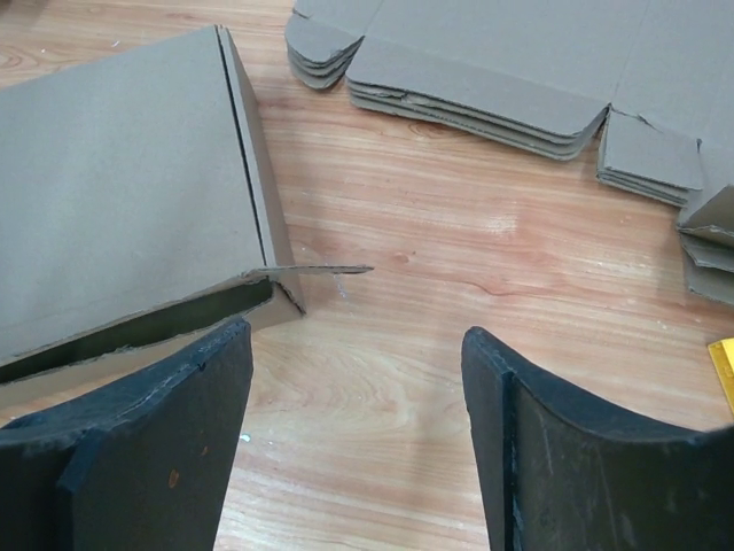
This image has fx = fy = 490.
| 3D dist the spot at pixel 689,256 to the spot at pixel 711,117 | 108 millimeters |
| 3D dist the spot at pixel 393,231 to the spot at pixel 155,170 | 146 millimeters |
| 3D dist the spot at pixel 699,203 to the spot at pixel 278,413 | 271 millimeters |
